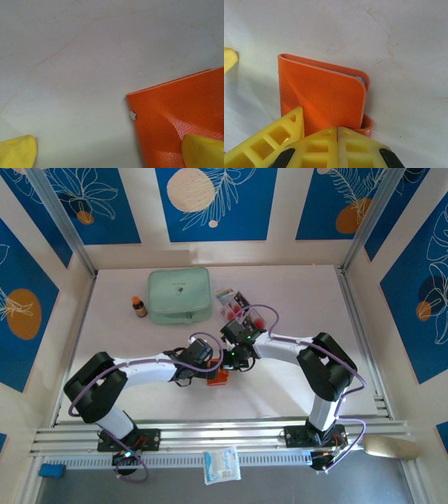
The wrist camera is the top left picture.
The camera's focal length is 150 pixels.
Q1. Say whether the holder at (180, 118) is left of the gripper.
A1. no

Q2. how far up or down should you move the gripper, in its own frame, to line up on the holder at (180, 118) (millimeters)?
A2. up: 16

